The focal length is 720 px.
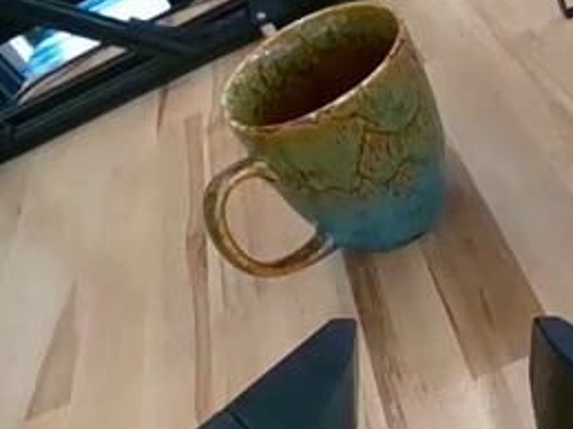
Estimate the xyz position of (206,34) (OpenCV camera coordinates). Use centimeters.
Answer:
(-7.2, -17.0, 69.7)

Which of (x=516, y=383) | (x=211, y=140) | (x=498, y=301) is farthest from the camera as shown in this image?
(x=211, y=140)

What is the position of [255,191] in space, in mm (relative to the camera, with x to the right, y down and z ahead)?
(-19, -16, 510)

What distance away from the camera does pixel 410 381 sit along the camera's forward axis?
338mm

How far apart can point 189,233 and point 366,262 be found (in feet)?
0.51

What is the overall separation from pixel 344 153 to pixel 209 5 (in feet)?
1.74

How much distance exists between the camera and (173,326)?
45.2 cm

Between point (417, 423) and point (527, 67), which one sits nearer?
point (417, 423)

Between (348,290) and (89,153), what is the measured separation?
0.36 m

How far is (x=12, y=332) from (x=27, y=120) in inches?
12.33

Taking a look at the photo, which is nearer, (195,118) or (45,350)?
(45,350)

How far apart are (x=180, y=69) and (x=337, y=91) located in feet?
1.08

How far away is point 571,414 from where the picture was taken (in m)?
0.08

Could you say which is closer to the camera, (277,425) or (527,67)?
(277,425)

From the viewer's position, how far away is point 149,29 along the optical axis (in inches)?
27.32

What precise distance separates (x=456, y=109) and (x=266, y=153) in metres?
0.18

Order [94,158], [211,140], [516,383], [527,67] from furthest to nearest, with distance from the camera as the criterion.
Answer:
1. [94,158]
2. [211,140]
3. [527,67]
4. [516,383]

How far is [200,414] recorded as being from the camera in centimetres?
38.9

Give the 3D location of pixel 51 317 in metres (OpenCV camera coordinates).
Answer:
(-0.158, 0.071, 0.518)

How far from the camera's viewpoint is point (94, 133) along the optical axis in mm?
707

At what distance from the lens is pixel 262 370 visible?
39.0 centimetres

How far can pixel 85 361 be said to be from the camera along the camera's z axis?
465 millimetres

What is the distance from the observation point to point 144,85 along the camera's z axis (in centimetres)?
71.9
